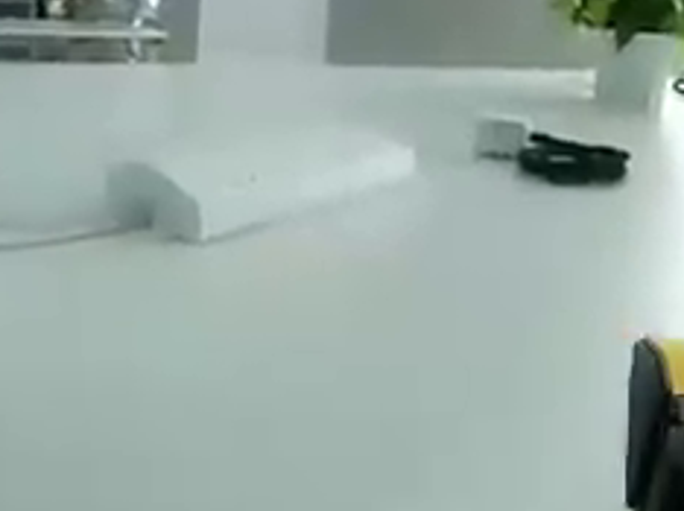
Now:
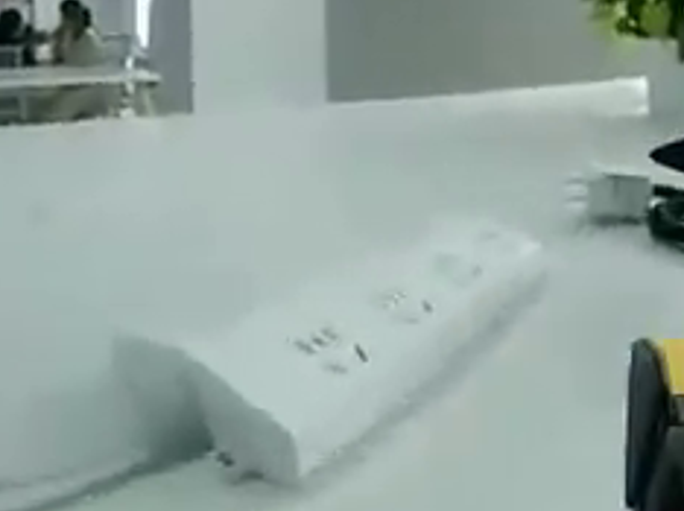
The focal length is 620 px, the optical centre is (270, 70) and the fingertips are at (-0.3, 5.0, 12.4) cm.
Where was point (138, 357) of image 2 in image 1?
[123, 170]
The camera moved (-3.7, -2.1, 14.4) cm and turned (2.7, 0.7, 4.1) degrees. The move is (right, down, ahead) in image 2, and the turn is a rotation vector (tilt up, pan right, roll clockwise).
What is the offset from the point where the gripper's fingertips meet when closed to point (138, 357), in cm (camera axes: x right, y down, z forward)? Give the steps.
Match in image 1: (123, 170)
Lens distortion: too large to triangulate
Depth ≈ 20.6 cm
Right of the camera ≈ -4.8 cm
Down from the camera ≈ 10.5 cm
From the fingertips = (right, down, depth) - fingertips = (-4.8, 10.5, 20.6) - (-0.3, 5.0, 12.4) = (-4.5, 5.5, 8.2) cm
Between the fingers? no
